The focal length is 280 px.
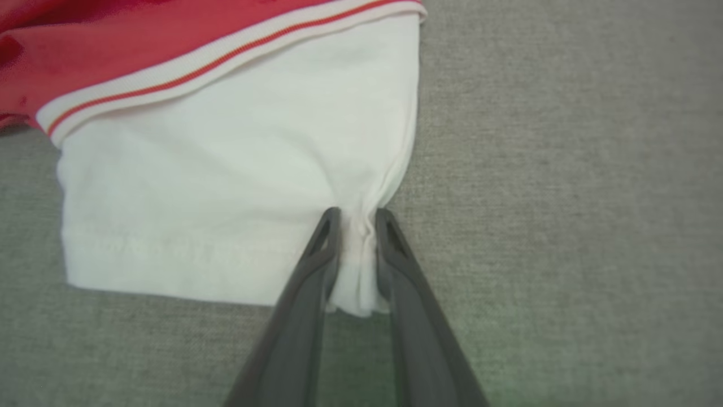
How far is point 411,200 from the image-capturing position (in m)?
0.092

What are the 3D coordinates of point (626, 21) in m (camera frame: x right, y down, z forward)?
(0.121, -0.081, 0.117)

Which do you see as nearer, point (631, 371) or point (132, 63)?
point (631, 371)

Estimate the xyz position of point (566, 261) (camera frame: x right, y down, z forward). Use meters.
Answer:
(0.065, 0.019, 0.085)

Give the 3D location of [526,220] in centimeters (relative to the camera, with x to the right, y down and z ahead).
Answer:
(5.5, 0.7, 8.9)

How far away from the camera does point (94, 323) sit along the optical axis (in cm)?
8.4

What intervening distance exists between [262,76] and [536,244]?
11.2cm

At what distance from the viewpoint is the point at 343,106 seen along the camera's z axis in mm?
100

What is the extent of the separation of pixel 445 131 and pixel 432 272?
1.96 inches

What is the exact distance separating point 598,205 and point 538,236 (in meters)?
0.025

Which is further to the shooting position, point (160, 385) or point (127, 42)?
point (127, 42)

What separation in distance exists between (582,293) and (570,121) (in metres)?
0.061

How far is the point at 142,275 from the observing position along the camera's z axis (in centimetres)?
8.5

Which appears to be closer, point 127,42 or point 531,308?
point 531,308

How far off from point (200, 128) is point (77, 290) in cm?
6.8

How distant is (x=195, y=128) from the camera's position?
0.314 feet

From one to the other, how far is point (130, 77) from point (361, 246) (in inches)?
4.15

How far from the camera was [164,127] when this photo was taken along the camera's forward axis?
0.095m

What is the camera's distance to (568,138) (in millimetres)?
98

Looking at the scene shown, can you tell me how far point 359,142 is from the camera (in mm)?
96

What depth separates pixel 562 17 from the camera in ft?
0.385
